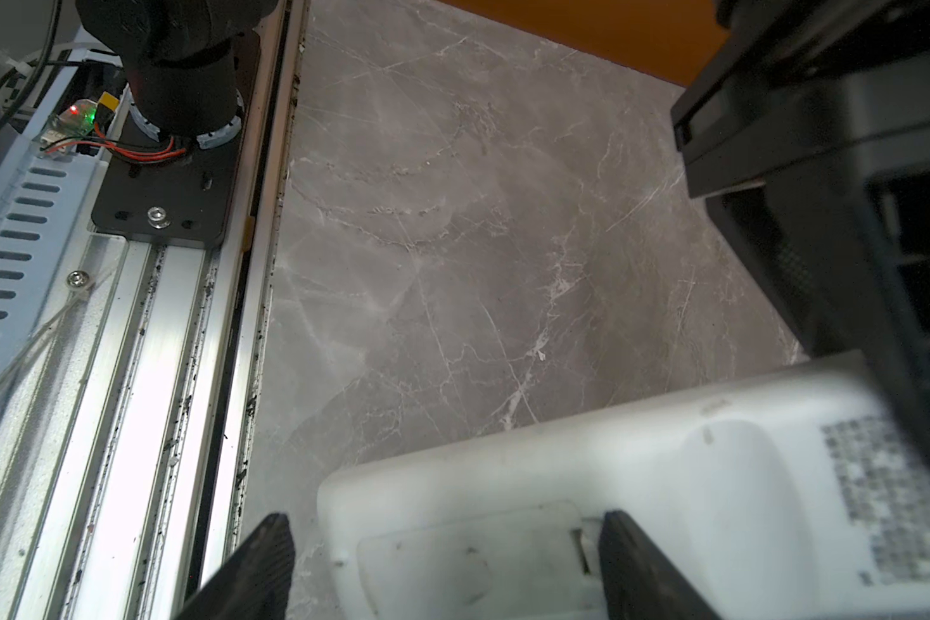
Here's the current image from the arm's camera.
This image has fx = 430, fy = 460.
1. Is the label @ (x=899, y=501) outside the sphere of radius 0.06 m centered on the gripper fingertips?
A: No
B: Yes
B
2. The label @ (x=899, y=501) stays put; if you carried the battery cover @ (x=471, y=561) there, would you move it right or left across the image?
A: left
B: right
B
